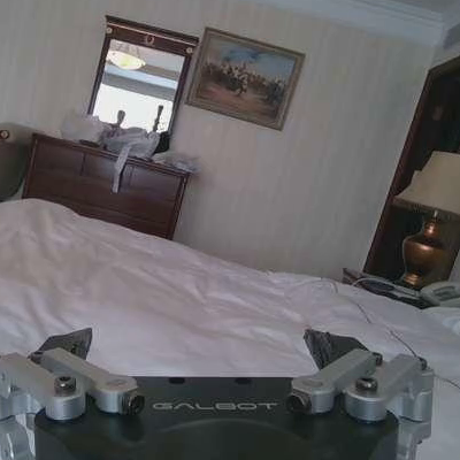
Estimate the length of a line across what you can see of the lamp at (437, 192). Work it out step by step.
Real size ~ 57.4 cm
Endpoints: (436, 152), (439, 262)
Size in the image = sqrt((439 - 436)**2 + (262 - 152)**2) = 110 px
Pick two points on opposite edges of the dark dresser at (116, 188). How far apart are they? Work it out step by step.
Real size ~ 113.1 cm
Endpoints: (30, 166), (179, 205)
Size in the image = sqrt((179 - 30)**2 + (205 - 166)**2) = 154 px
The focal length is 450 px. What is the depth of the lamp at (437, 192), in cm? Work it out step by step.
Depth = focal length * real size / size in the image = 450 * 57.4 / 110 = 234.8 cm
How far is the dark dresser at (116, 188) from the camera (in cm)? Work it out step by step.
Depth = focal length * real size / size in the image = 450 * 113.1 / 154 = 330.5 cm
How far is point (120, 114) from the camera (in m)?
3.637
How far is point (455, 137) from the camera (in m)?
3.305
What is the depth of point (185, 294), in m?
1.159
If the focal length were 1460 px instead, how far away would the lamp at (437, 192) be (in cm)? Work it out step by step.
Depth = focal length * real size / size in the image = 1460 * 57.4 / 110 = 761.9 cm
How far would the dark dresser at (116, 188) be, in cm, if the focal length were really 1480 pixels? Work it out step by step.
Depth = focal length * real size / size in the image = 1480 * 113.1 / 154 = 1086.9 cm
